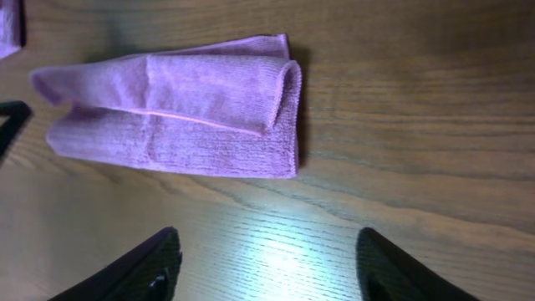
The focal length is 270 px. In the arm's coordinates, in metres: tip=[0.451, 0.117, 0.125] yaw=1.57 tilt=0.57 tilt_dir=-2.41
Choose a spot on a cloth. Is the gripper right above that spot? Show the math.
Cloth: at (186, 111)
Spot straight below the gripper: (332, 190)
Offset right in the image: about -0.135 m
Offset up in the image: about 0.068 m
Image right, in the arm's axes = (cos(yaw), sin(yaw)) = (cos(1.57), sin(1.57)) = (0.001, 1.000)
Image up, in the arm's axes = (-sin(yaw), cos(yaw)) = (-1.000, 0.001)
Move = offset right * image right + offset up * image up = -0.135 * (0.001, 1.000) + 0.068 * (-1.000, 0.001) = (-0.068, -0.135) m
Goal = tip + move = (0.451, 0.117) + (-0.068, -0.135) = (0.383, -0.018) m
Distance to move = sqrt((-0.068)^2 + (-0.135)^2) = 0.151 m
Lined up (within 0.02 m)? 0.151 >= 0.02, so no
